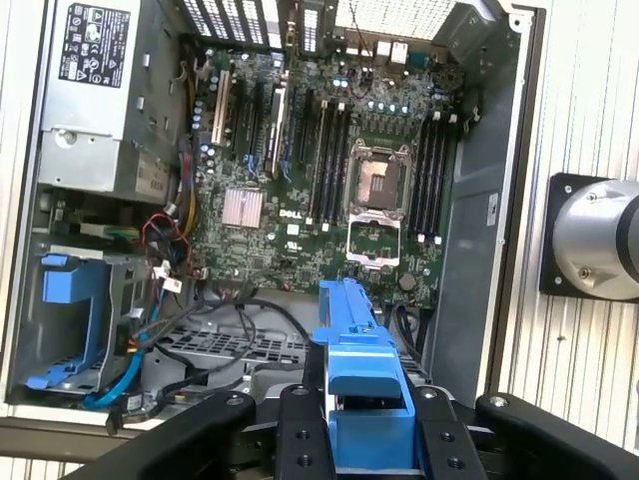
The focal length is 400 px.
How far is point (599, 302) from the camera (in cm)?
52.6
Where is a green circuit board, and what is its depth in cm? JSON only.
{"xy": [290, 249], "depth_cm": 48.0}
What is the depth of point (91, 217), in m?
0.39
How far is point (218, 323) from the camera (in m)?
0.49
